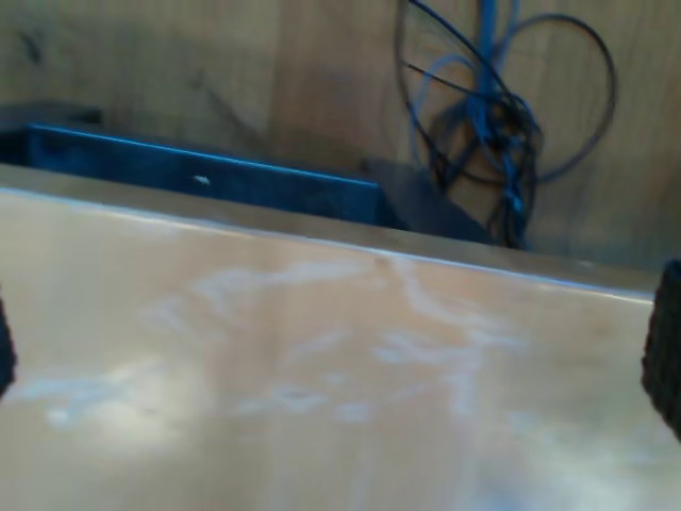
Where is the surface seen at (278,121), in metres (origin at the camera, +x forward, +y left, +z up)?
(1.052, 0.113, 0.213)

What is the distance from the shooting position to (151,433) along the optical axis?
27.2cm

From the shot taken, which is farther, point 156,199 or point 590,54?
point 590,54

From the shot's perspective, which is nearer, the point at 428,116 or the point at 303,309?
the point at 303,309

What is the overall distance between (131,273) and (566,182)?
37.77 inches

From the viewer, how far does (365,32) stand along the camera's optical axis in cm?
103.1

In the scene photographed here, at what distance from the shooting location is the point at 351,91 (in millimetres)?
1046

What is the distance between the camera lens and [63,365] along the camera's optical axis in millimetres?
262

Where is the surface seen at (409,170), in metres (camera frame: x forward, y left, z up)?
(1.078, -0.101, 0.137)

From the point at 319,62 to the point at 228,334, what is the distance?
0.844 m

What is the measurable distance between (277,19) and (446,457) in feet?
2.906

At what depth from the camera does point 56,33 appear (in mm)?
1017

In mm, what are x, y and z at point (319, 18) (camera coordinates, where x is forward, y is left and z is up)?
(1027, 45, 370)

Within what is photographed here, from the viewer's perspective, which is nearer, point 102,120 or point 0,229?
point 0,229

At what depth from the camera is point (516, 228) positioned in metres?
1.108

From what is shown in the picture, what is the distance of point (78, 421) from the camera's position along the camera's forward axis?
26.9cm

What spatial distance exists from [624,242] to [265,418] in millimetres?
999

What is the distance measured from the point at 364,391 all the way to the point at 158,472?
94mm

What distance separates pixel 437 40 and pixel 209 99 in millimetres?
377

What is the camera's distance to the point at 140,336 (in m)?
0.262

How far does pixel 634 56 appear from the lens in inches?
41.44
